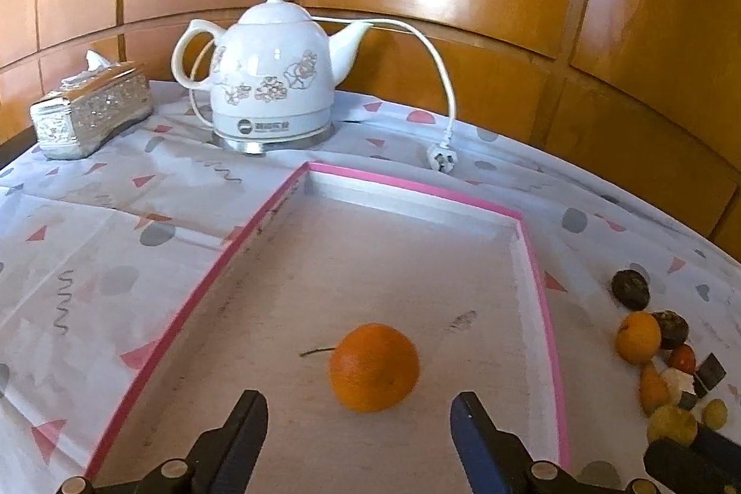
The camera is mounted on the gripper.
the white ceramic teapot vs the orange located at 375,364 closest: the orange
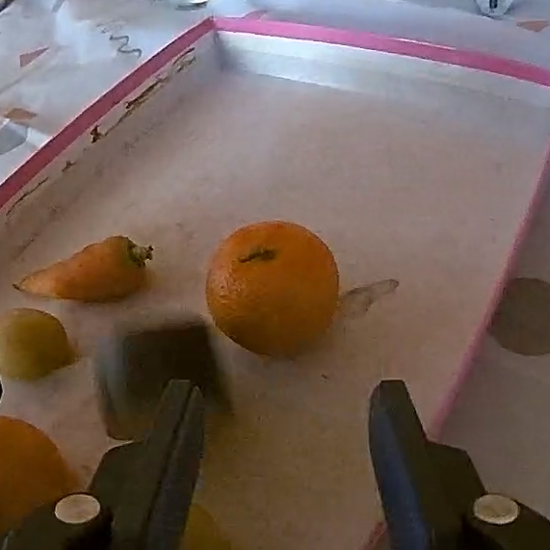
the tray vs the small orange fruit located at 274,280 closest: the small orange fruit
